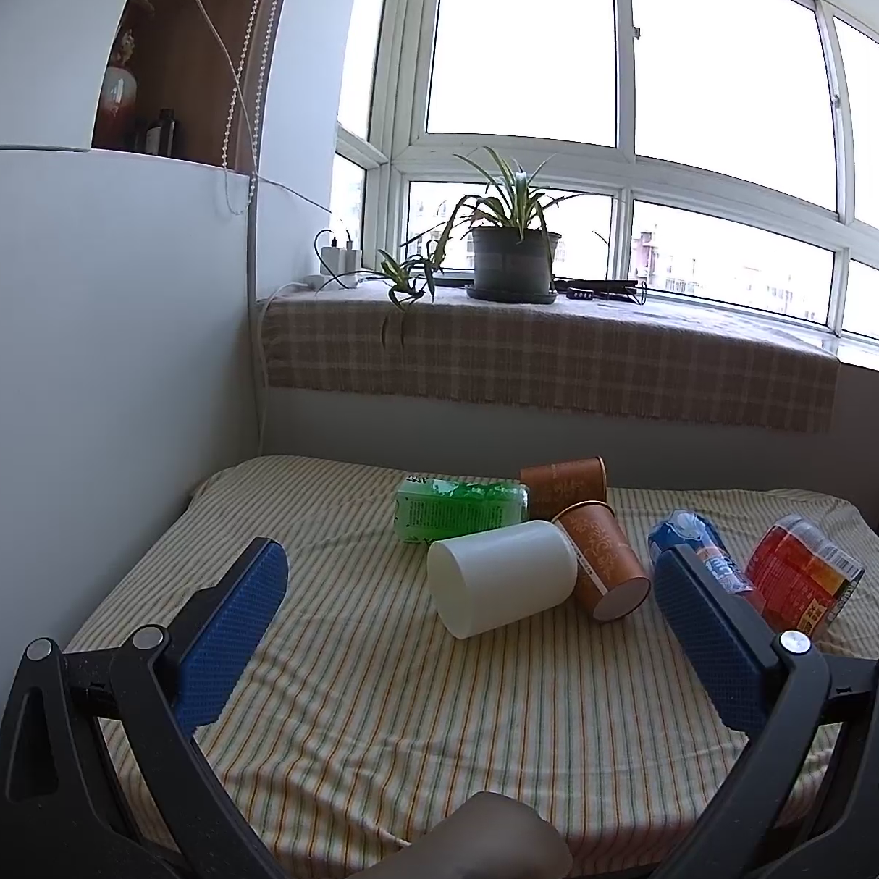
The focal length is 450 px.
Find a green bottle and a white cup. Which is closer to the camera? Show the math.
Green bottle: pixel (434, 508), depth ≈ 38.1 cm
White cup: pixel (491, 580), depth ≈ 27.9 cm
Comparison: 27.9 < 38.1
Answer: white cup
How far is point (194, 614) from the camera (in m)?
0.070
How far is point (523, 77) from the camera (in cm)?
106.9
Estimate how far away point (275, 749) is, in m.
0.190
